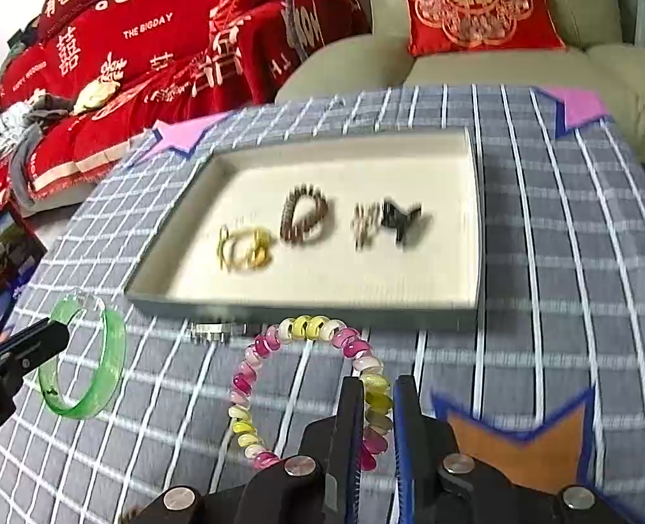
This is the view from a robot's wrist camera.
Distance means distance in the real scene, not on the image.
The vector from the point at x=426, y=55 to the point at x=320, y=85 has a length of 35.1 centimeters.
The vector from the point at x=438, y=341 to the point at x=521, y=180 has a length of 19.1 centimeters.
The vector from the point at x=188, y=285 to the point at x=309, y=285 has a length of 12.1 centimeters.
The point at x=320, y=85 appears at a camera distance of 73.6 centimeters.
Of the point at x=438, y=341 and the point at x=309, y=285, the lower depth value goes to the point at x=438, y=341.
